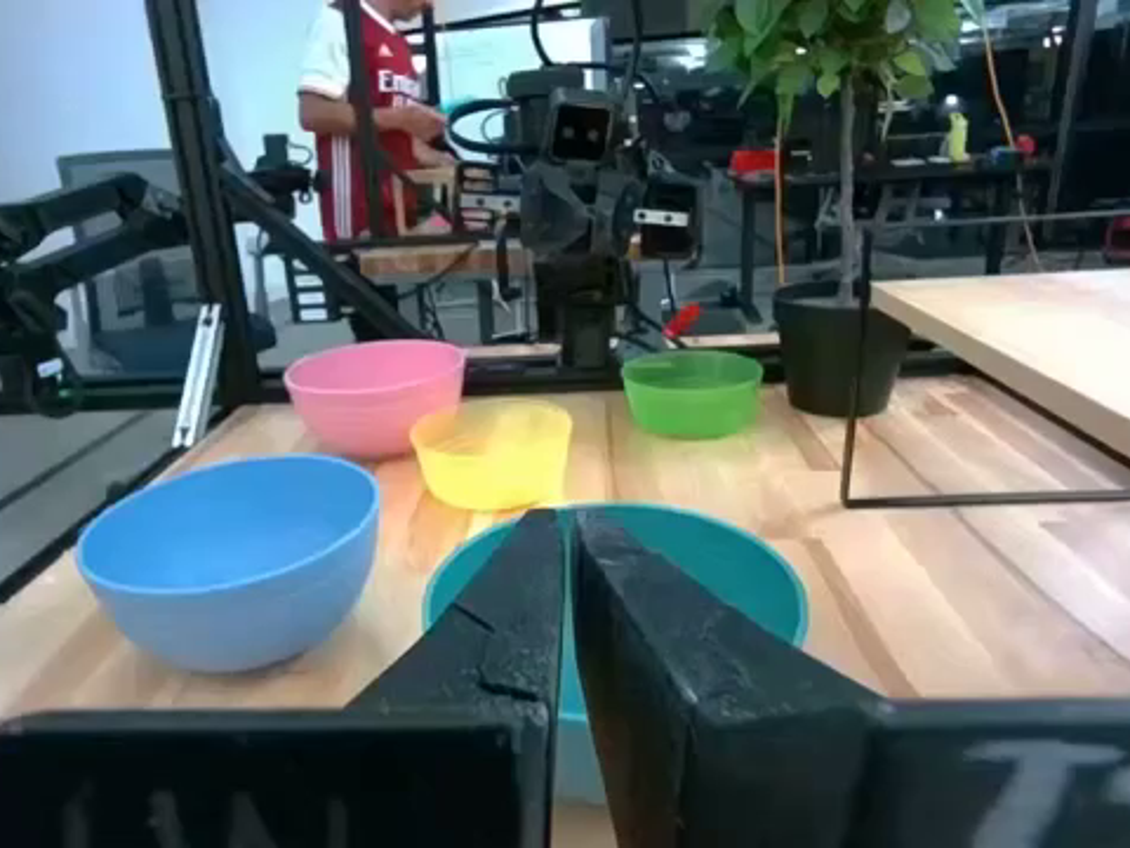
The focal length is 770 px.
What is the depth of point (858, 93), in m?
0.595
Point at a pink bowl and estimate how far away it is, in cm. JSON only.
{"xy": [366, 396], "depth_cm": 58.0}
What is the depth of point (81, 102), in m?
4.029
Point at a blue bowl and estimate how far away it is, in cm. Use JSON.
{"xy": [224, 561], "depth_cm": 44.9}
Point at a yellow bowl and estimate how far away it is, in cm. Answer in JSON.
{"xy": [472, 481], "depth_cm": 52.9}
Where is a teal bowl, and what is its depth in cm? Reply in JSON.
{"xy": [759, 585], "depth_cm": 31.4}
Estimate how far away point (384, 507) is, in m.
0.552
